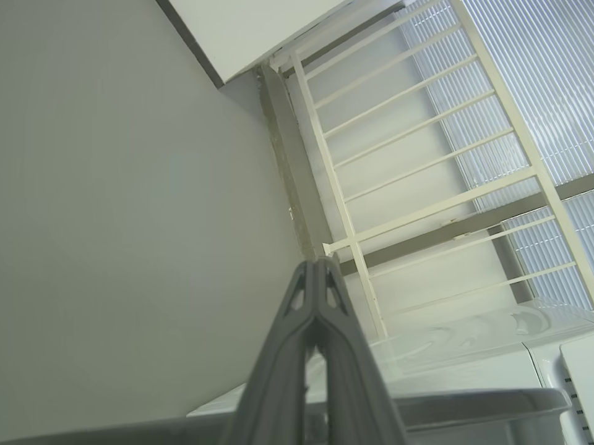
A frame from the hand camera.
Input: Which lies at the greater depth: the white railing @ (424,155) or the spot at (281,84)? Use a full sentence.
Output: Between the white railing @ (424,155) and the spot at (281,84), the greater distance from the camera belongs to the spot at (281,84).
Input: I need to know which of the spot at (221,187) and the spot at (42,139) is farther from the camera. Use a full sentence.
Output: Of the spot at (221,187) and the spot at (42,139), the more remote from the camera is the spot at (221,187).
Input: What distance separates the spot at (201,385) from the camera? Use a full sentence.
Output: The range from the camera to the spot at (201,385) is 28.7 inches.
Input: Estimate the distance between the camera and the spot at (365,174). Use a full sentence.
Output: From the lens, the spot at (365,174) is about 50.5 inches away.
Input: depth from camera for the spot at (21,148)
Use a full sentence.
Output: The spot at (21,148) has a depth from the camera of 23.6 inches.
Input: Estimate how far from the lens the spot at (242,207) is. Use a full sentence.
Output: From the lens, the spot at (242,207) is about 43.6 inches away.
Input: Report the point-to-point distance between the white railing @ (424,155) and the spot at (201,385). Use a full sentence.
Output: In the real scene, the white railing @ (424,155) and the spot at (201,385) are separated by 42.9 inches, point to point.
